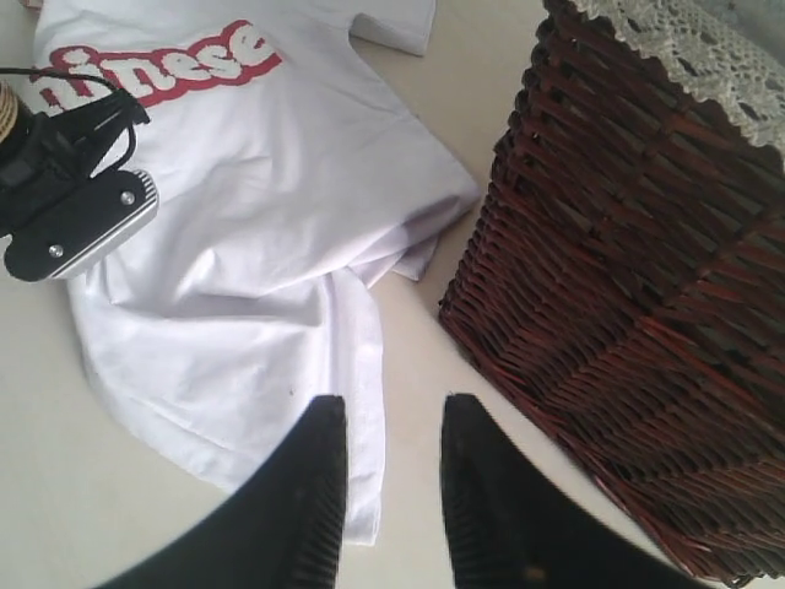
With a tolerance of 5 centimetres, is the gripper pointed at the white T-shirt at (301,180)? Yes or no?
No.

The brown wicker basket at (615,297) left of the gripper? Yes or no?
No.

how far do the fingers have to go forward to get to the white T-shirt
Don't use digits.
Forty-one centimetres.

